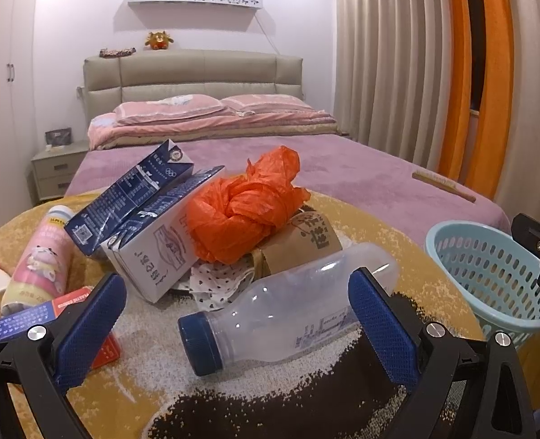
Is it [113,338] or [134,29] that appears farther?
[134,29]

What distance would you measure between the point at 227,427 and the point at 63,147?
232.8 cm

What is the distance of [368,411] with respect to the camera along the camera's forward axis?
138 millimetres

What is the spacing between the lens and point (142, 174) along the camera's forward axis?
230 millimetres

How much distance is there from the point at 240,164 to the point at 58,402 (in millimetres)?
1149

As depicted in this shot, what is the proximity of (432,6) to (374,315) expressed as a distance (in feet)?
7.58

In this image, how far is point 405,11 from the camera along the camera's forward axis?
1559 millimetres

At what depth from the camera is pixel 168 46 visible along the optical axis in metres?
1.83

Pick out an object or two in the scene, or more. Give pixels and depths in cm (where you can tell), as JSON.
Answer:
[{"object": "milk carton", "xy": [148, 244], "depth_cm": 19.2}, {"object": "yellow blanket", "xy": [158, 388], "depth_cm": 14.2}, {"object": "brown paper cup", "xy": [306, 242], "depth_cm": 22.7}, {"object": "orange plastic bag", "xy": [248, 213], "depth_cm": 19.3}, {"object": "clear plastic bottle", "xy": [283, 314]}]

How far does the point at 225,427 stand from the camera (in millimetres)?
127

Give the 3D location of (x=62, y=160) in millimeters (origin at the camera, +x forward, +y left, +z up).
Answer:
(1551, 1478, 397)

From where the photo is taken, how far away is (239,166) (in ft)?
3.72

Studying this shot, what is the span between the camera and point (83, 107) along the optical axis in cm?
172.7

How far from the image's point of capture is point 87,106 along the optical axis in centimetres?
161.8

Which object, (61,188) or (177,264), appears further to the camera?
(61,188)

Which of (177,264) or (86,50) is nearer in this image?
(177,264)

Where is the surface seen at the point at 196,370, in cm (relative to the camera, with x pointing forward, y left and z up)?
(14.0, 3.9, -8.8)

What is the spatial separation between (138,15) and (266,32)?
1169 mm
